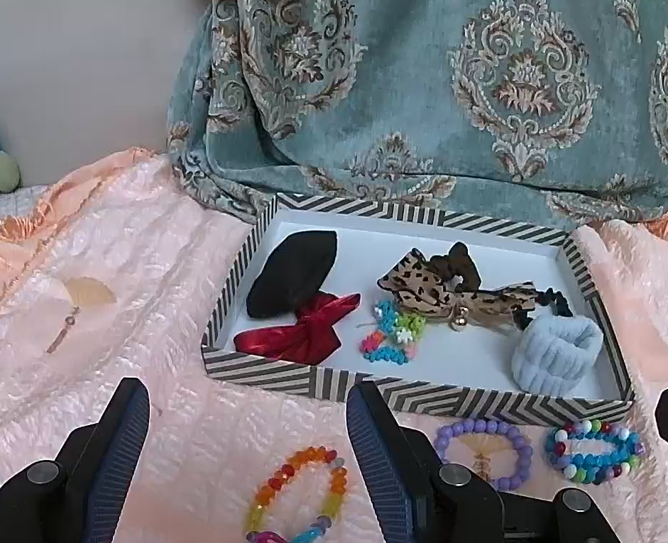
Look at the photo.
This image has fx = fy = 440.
Given pixel <178, 226> and the striped tray seen at <414, 390>, the farther one from the lens is pixel <178, 226>.
Along the camera's viewing axis, pixel <603, 275> is 398 mm out.
From where the picture was taken, pixel <103, 125> is about 599 mm away.
Pixel <60, 403> sits 246 mm from the camera.
The distance between the lens and pixel <61, 407> is 244 mm.
